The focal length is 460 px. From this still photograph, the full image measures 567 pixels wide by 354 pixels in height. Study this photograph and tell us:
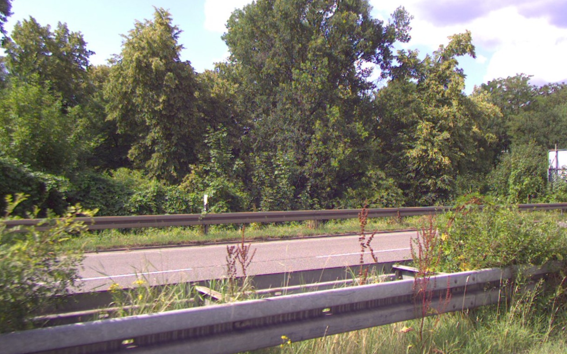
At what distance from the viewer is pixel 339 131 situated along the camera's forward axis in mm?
29061

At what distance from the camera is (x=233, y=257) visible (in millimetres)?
9766

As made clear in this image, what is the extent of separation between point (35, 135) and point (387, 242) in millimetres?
11931

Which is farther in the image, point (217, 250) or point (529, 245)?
point (217, 250)

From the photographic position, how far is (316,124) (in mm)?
28341

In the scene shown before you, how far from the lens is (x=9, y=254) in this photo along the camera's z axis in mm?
10295

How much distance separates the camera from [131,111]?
29.5 metres

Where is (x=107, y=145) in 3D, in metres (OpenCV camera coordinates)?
(-12.73, -2.22, 33.27)

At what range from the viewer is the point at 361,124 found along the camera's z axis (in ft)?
98.0

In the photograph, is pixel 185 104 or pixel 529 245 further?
pixel 185 104

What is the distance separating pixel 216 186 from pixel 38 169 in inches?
250

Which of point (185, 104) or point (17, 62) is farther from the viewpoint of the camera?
point (17, 62)

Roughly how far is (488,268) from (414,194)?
26667 mm

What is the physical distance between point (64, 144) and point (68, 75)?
27.7 meters

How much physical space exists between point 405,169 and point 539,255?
26744 mm

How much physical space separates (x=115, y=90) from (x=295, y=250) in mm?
22665

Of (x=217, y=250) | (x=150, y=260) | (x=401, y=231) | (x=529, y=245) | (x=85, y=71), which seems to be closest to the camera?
(x=529, y=245)

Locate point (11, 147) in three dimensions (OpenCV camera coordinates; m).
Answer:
(-8.77, -0.91, 14.76)

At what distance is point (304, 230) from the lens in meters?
14.8

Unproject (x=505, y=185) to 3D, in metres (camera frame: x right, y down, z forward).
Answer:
(13.31, 0.49, 28.16)

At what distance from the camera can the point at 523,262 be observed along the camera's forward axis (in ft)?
13.7

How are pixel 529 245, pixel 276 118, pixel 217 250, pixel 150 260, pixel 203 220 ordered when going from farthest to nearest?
pixel 276 118 > pixel 203 220 > pixel 217 250 > pixel 150 260 > pixel 529 245

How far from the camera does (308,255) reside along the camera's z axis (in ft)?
32.6
